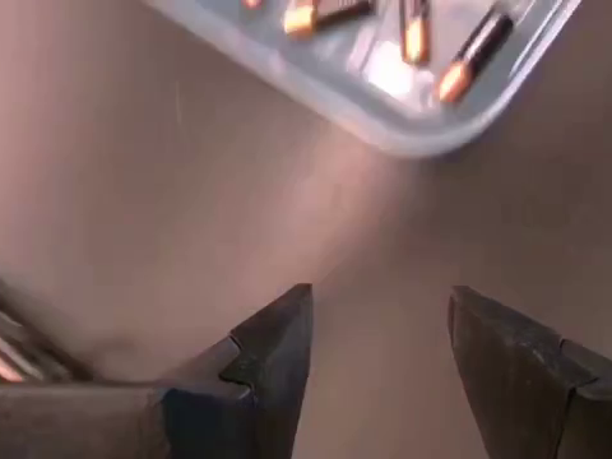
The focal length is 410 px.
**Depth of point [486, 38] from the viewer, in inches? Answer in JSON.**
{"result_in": 7.6}

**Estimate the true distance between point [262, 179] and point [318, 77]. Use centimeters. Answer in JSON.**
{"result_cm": 7.1}

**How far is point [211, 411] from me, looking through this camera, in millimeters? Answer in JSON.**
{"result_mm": 45}

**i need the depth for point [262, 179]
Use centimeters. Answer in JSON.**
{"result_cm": 26.6}

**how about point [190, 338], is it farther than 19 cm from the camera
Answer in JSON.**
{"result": true}

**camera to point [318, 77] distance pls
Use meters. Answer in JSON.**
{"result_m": 0.236}

